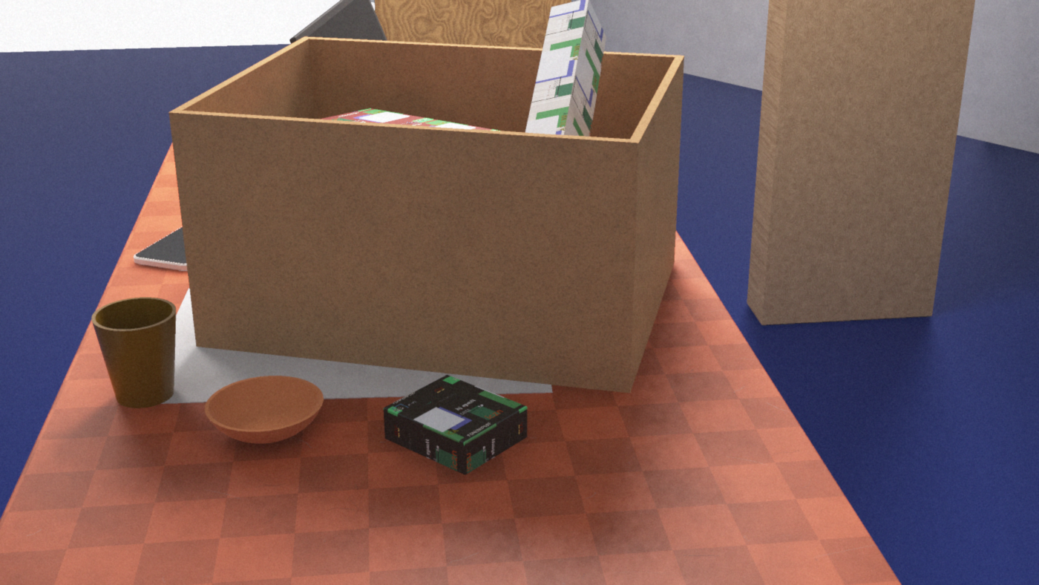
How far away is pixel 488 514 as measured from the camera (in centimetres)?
92.1

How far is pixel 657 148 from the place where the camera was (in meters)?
1.118

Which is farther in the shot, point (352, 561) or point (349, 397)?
point (349, 397)

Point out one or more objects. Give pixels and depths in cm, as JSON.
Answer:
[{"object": "bowl", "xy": [264, 408], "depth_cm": 105.5}]

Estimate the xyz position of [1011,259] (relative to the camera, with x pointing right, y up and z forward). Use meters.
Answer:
(1.282, 0.086, 3.346)

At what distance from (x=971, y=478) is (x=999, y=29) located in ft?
7.457

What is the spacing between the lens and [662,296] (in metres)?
1.268

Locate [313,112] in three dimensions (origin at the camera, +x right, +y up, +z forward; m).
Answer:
(-0.220, 0.193, 1.374)

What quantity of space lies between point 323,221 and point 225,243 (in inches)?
3.80

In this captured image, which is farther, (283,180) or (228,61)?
(228,61)

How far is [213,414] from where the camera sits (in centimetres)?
101.9

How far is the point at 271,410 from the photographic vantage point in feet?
3.460

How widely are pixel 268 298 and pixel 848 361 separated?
1926 mm

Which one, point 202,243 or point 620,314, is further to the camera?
point 202,243

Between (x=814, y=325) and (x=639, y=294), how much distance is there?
6.501 feet

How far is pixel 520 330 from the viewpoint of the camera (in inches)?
42.82

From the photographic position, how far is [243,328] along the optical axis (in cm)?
115.2

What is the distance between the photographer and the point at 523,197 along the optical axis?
1.039 meters
